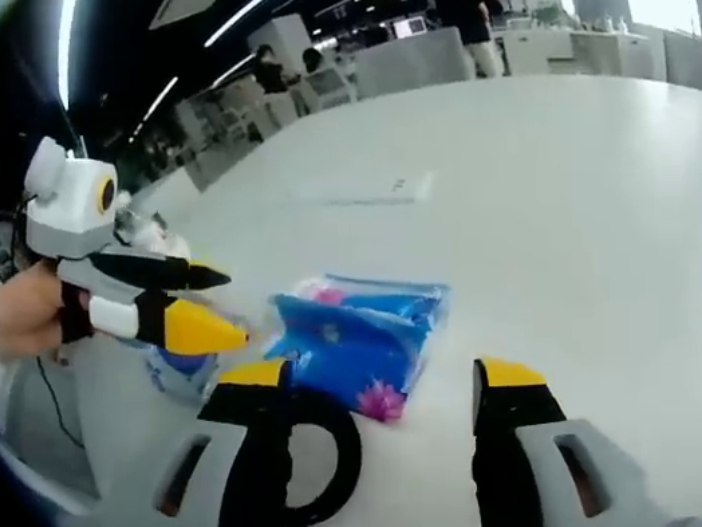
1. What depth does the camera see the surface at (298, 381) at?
8.1 in
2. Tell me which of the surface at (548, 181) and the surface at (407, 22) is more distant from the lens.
the surface at (407, 22)
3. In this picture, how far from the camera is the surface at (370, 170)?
16.7 in
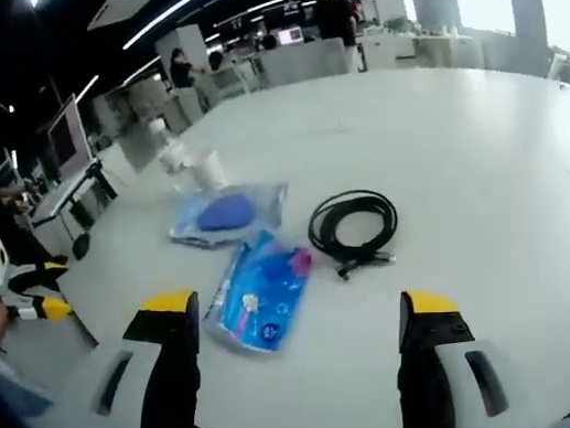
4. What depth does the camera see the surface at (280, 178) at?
16.7 in
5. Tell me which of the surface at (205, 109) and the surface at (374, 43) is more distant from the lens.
the surface at (205, 109)
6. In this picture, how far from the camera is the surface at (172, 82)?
120.6 in
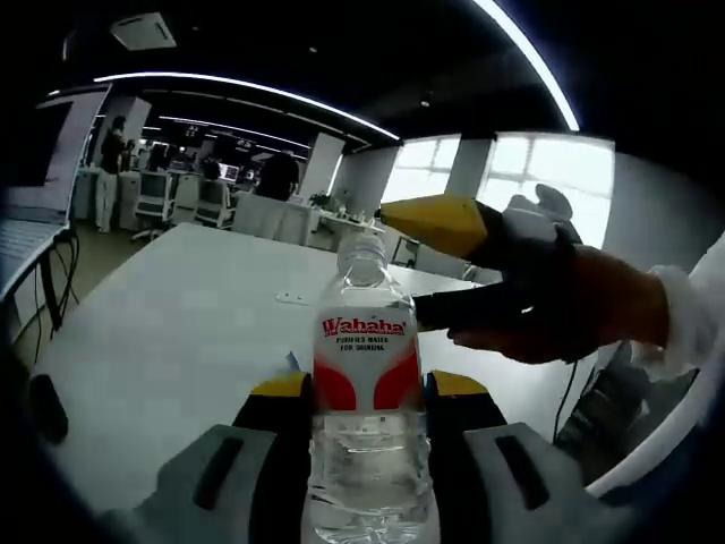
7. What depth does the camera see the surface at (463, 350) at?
23.6 in
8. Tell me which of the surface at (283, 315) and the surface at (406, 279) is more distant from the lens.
the surface at (406, 279)
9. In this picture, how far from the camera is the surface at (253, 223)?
45.4 in
